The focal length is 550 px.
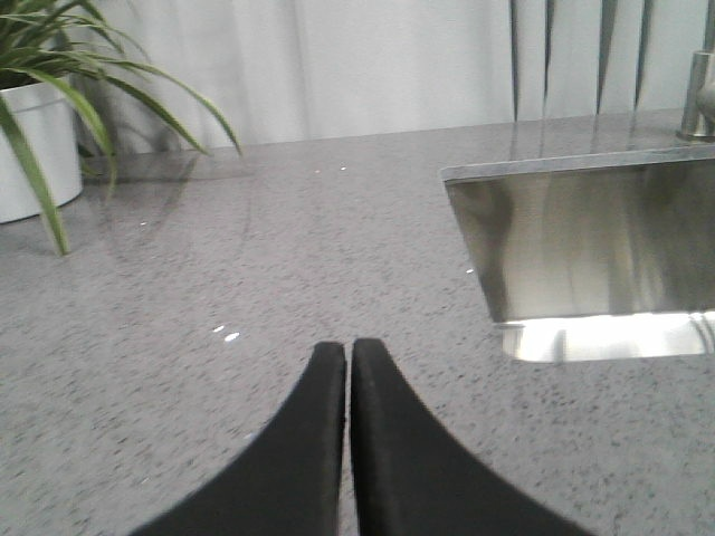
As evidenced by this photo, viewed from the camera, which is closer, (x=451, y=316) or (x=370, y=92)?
(x=451, y=316)

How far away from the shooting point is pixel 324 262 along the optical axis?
40.4 cm

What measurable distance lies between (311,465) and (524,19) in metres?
0.719

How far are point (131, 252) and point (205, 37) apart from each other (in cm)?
37.2

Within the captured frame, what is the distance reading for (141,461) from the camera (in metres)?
0.242

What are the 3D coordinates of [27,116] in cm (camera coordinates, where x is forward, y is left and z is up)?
(52.5, 29.8, 11.9)

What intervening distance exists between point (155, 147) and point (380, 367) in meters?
0.737

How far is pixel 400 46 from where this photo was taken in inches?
27.66

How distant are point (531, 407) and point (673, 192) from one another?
0.450 m

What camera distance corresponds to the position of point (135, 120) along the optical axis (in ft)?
2.478

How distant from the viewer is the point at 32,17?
54.9cm

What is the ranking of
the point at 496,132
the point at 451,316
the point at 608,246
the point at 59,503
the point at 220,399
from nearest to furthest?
the point at 59,503 < the point at 220,399 < the point at 451,316 < the point at 608,246 < the point at 496,132

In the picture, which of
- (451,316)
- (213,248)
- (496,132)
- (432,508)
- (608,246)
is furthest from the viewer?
(496,132)

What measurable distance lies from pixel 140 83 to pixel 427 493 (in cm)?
76.4

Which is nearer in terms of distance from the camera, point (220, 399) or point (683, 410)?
point (683, 410)

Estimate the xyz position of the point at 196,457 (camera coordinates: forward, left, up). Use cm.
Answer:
(24.1, 6.4, -9.3)

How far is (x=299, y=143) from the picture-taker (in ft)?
2.413

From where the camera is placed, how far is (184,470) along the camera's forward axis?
0.235m

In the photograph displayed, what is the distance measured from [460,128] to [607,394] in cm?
52.3

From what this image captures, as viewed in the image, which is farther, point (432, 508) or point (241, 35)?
point (241, 35)

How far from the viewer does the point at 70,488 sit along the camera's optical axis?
232 millimetres

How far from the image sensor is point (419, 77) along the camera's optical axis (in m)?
0.718

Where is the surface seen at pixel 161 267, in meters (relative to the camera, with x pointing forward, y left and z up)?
(0.425, 0.140, -0.019)
